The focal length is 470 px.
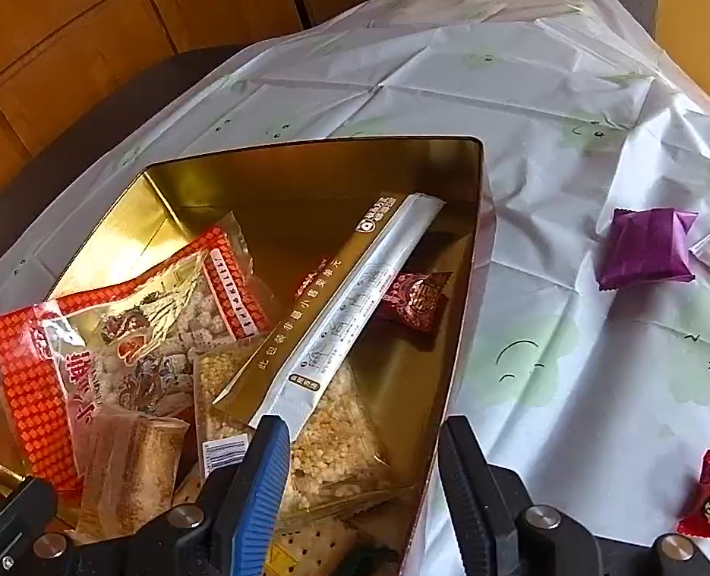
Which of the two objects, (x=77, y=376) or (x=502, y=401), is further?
(x=77, y=376)

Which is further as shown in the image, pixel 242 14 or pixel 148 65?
pixel 242 14

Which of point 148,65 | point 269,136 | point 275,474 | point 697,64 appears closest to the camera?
point 275,474

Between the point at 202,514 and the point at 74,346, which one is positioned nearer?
the point at 202,514

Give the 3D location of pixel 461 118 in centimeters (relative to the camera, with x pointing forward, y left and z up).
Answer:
(36.7, -8.9, 14.3)

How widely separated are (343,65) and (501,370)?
0.408m

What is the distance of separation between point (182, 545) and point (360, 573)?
122 mm

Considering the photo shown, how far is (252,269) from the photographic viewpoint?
290 mm

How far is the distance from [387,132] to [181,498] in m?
0.316

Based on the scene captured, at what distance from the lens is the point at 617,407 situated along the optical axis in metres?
0.193

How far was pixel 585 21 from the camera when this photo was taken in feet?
1.463

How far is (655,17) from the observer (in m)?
0.622

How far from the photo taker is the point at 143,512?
0.184 metres

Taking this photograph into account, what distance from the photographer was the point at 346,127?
404mm

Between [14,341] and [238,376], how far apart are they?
184mm

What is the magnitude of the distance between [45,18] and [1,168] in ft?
0.965

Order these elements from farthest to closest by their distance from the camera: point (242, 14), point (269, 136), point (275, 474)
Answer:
point (242, 14) → point (269, 136) → point (275, 474)

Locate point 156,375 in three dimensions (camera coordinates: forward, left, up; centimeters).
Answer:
(25.5, 11.8, -5.1)

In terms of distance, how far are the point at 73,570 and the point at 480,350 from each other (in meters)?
0.204

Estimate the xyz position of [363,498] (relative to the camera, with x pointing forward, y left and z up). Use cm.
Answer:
(16.6, -0.3, -8.1)

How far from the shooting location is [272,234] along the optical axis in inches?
13.12

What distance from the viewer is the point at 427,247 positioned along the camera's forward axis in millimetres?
283

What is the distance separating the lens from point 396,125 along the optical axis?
15.08 inches
